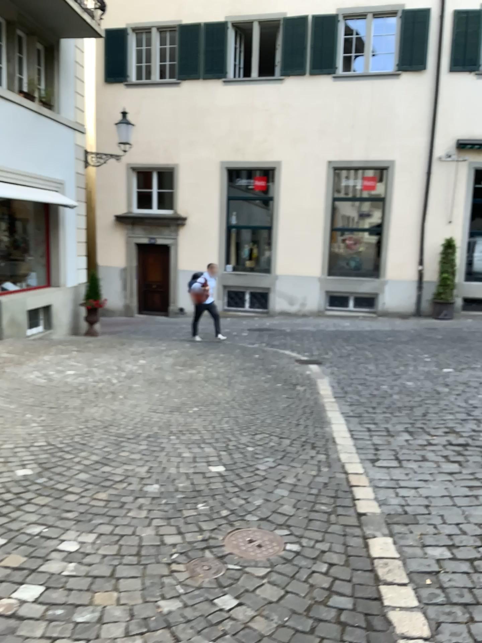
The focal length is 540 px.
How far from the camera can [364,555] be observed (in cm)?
262

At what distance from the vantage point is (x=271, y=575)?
2.43 m

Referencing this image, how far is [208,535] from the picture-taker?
2760 millimetres

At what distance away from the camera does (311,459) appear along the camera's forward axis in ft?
12.9

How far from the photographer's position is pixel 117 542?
2.64 metres

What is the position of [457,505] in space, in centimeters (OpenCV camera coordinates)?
(126, 108, 316)

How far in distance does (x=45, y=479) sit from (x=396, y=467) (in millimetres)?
2358

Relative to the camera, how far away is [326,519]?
9.78 feet

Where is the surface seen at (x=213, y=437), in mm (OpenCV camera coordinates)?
(-234, 958, 4395)

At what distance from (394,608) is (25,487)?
2191mm

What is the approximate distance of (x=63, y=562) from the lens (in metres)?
2.44

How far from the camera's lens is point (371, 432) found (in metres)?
4.61

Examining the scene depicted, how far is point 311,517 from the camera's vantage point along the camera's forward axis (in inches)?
118

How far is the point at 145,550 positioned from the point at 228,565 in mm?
410

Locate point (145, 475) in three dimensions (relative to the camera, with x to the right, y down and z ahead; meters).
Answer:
(-0.63, 1.02, 3.53)
